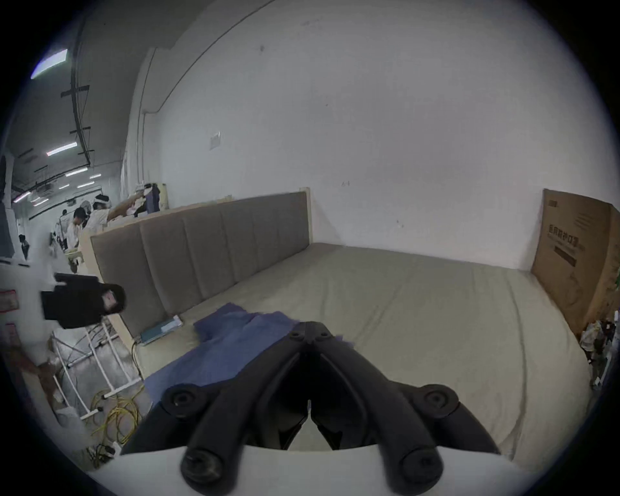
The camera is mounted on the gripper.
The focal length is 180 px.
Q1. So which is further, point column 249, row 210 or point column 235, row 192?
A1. Point column 235, row 192

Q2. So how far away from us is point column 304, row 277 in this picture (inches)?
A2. 30.4 inches

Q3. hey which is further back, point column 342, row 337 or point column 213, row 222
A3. Point column 213, row 222

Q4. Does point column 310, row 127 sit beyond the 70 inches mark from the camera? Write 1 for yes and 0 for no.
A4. 0

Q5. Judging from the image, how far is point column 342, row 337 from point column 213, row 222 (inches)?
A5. 22.8 inches

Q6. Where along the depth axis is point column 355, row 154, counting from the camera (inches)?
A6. 37.3 inches

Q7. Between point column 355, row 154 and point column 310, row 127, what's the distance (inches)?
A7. 14.2 inches

